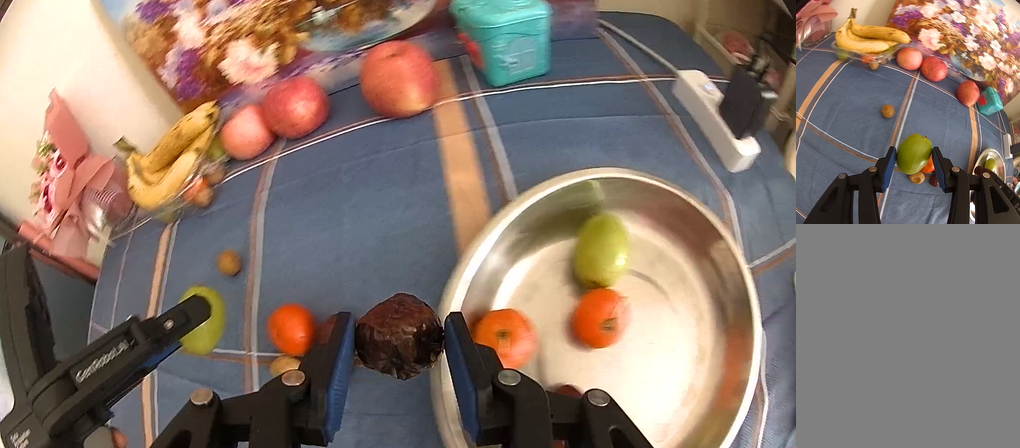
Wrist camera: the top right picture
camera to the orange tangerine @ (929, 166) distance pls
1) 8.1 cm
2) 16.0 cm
2)
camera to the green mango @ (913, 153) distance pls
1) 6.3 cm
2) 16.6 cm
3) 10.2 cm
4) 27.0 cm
3)
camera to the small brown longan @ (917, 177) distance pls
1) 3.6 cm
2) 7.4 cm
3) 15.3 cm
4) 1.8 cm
3)
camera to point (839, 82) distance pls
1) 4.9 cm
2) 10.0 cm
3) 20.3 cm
3)
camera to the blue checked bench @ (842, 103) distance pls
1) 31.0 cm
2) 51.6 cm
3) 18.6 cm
3)
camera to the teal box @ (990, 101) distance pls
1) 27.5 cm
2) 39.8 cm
1)
